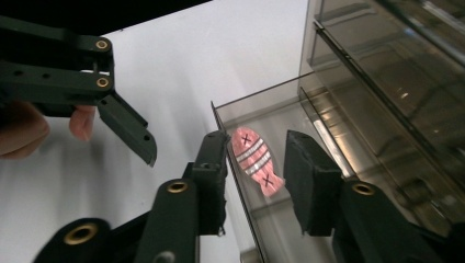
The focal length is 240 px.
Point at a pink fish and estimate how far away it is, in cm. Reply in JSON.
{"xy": [250, 150], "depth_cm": 17.5}
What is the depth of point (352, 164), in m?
0.156
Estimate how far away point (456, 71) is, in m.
0.073
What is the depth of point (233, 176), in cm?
16.8
